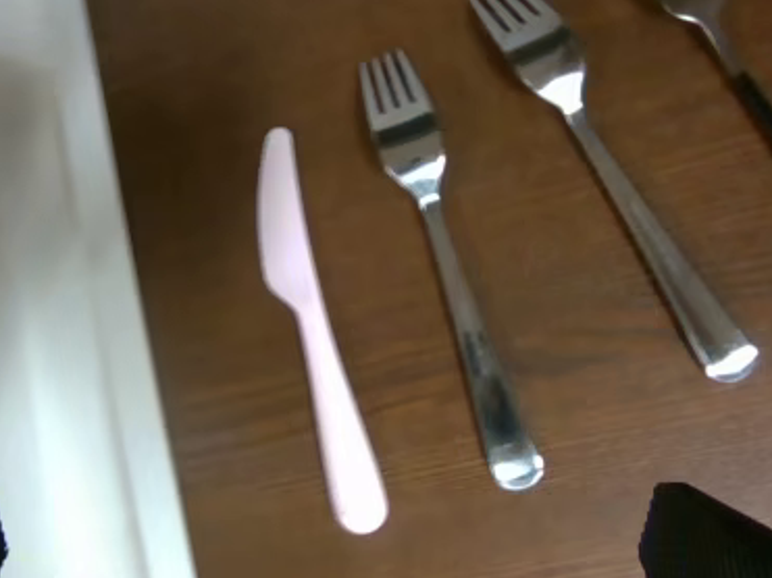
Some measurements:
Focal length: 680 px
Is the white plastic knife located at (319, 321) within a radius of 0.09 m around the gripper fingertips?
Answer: No.
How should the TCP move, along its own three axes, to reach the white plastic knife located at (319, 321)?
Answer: Right 0.001 m, down 0.069 m and forward 0.180 m.
